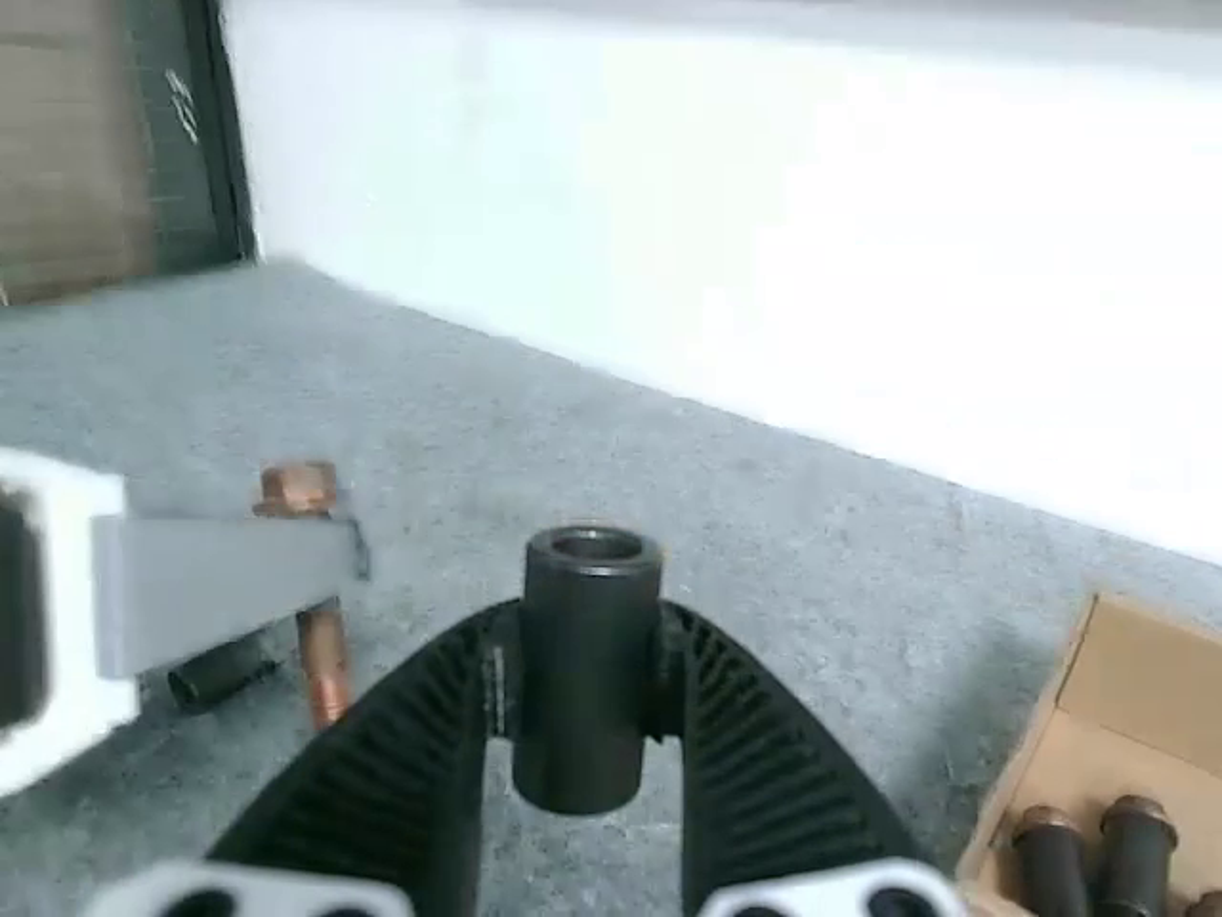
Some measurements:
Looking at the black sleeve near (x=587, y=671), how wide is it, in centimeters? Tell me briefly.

The width across the black sleeve near (x=587, y=671) works out to 2.1 centimeters.

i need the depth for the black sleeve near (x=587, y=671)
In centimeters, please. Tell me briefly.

Seen from the camera, the black sleeve near (x=587, y=671) lies at a depth of 11.5 centimeters.

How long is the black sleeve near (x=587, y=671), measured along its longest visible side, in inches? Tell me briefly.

From one end to the other, the black sleeve near (x=587, y=671) is roughly 1.6 inches.

